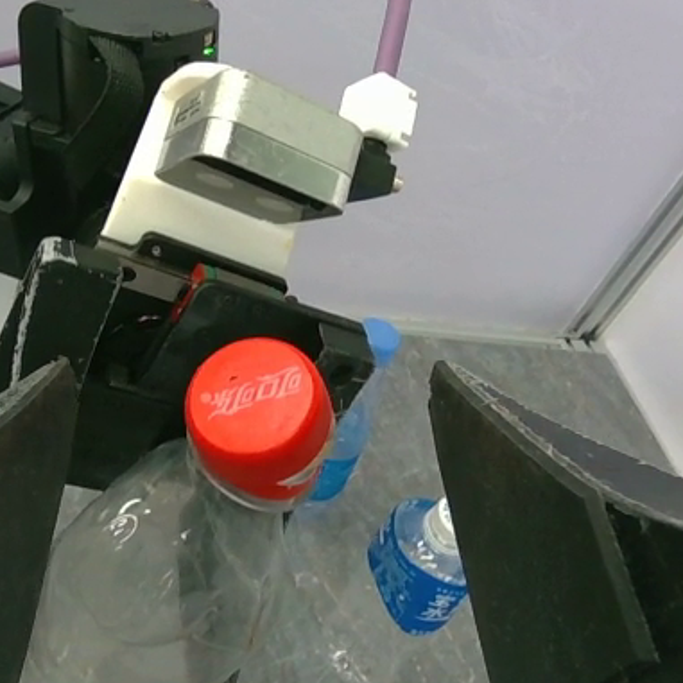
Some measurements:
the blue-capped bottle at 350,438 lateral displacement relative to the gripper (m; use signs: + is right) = 0.07
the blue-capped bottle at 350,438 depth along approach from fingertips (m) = 0.18
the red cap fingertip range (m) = 0.01
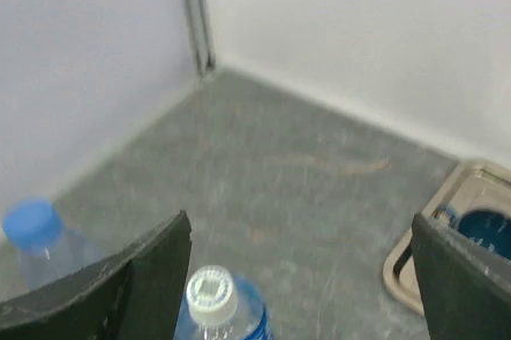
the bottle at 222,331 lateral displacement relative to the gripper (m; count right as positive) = -0.05
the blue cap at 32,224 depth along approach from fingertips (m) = 0.08
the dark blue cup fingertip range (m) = 0.41
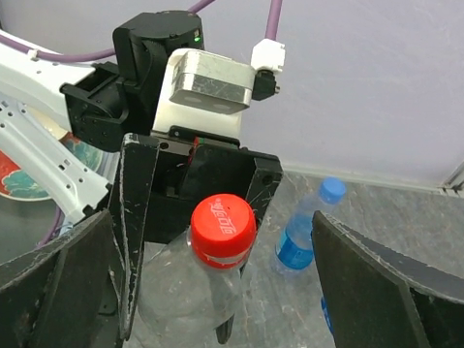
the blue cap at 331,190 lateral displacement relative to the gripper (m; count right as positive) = 0.15
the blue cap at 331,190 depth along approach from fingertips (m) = 0.22
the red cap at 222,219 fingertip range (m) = 0.02
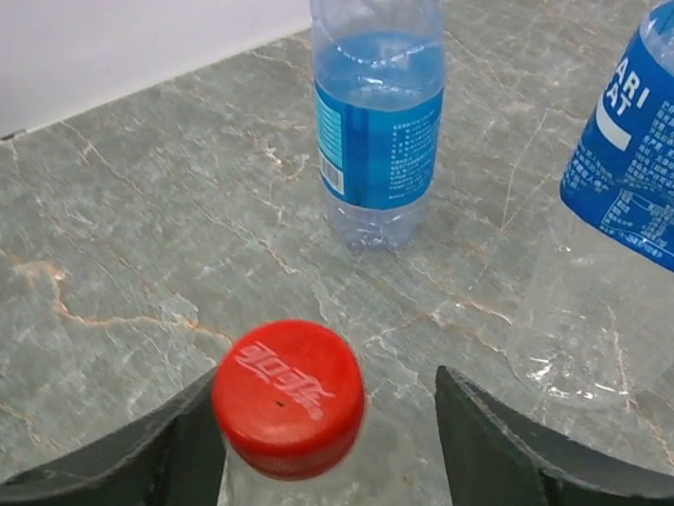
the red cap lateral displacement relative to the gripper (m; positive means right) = -0.01
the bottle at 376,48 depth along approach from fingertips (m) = 0.13
